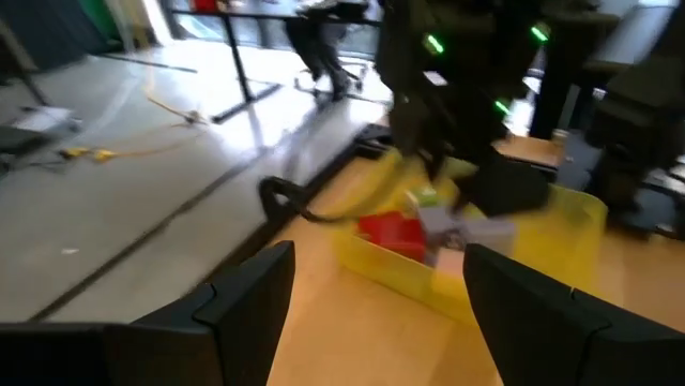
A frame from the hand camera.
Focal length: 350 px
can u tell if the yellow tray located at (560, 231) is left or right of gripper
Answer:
right
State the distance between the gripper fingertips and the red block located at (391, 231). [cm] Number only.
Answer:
26.6
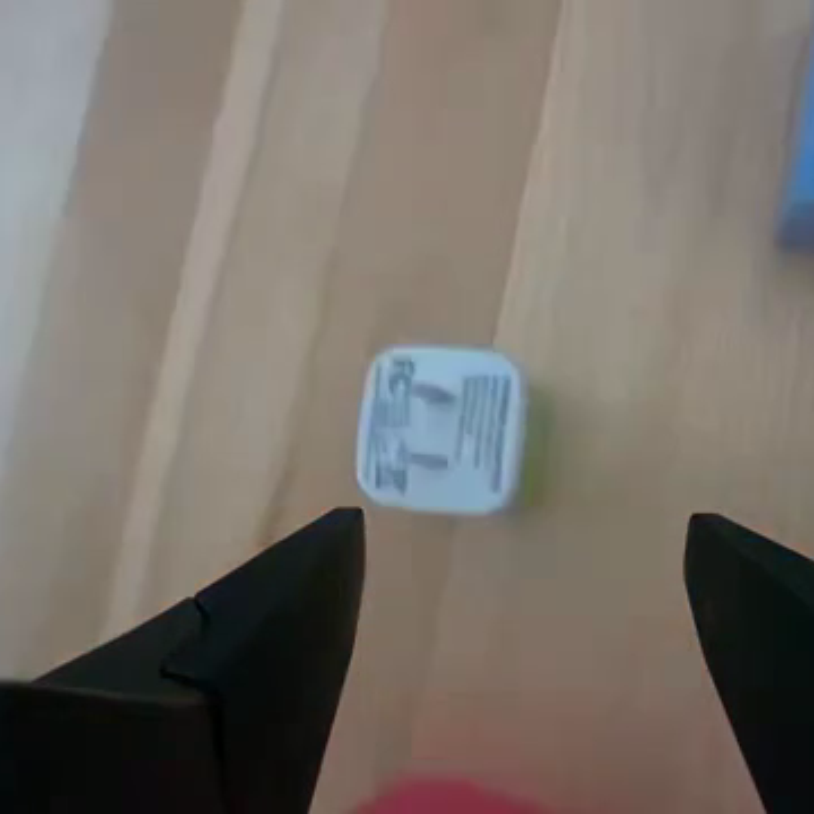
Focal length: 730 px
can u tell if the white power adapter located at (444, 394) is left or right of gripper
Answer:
left
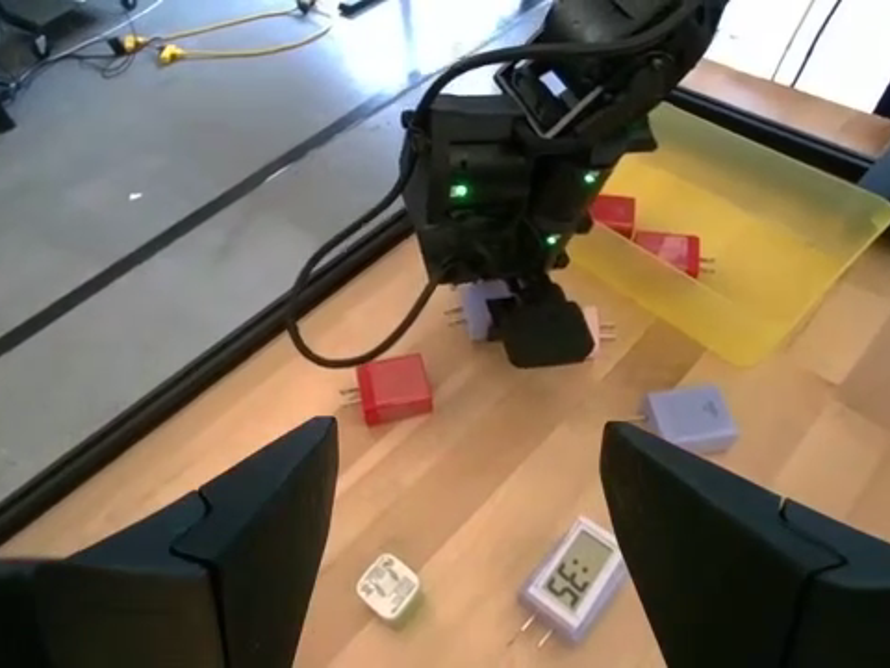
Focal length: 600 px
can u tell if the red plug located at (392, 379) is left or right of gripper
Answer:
left
